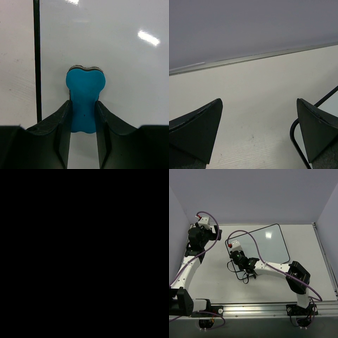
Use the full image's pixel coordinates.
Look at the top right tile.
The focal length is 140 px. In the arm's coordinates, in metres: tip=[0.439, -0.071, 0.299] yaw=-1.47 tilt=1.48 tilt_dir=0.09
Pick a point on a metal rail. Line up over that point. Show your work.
Metal rail: pixel (257, 55)
Going straight down, the gripper lands at: (258, 148)
Gap right in the image ~ -0.016 m
Gap up in the image ~ 0.356 m
Image right, in the arm's axes = (cos(yaw), sin(yaw)) = (cos(-1.47), sin(-1.47)) = (0.101, -0.995)
Image up, in the arm's axes = (-sin(yaw), cos(yaw)) = (0.995, 0.101)
Move = gap right * image right + gap up * image up = -0.016 * (0.101, -0.995) + 0.356 * (0.995, 0.101) = (0.353, 0.052) m
Goal = tip + move = (0.439, -0.071) + (0.353, 0.052) = (0.792, -0.019) m
Length of the move = sqrt(0.353**2 + 0.052**2) = 0.357 m
Lined up to begin with (within 0.02 m)? 0.357 >= 0.02, so no
